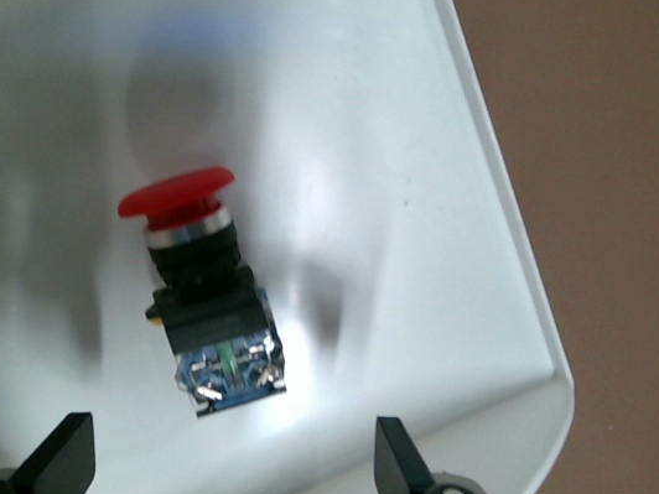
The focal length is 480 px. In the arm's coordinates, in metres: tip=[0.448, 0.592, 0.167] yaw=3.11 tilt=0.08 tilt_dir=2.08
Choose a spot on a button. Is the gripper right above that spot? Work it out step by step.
Button: at (203, 290)
Where the gripper would land: (239, 387)
Gap right in the picture ≈ -0.010 m
Gap up in the picture ≈ 0.051 m
Picture right, in the arm's axes = (cos(yaw), sin(yaw)) = (cos(3.11), sin(3.11)) = (-1.000, 0.032)
Picture up, in the arm's axes = (-sin(yaw), cos(yaw)) = (-0.032, -1.000)
Move = gap right × picture right + gap up × picture up = -0.010 × (-1.000, 0.032) + 0.051 × (-0.032, -1.000) = (0.008, -0.051) m
Target = tip + move = (0.448, 0.592) + (0.008, -0.051) = (0.456, 0.541) m
Distance to move = √(0.008² + (-0.051)²) = 0.052 m
Lined up (within 0.02 m)? 0.052 ≥ 0.02, so no
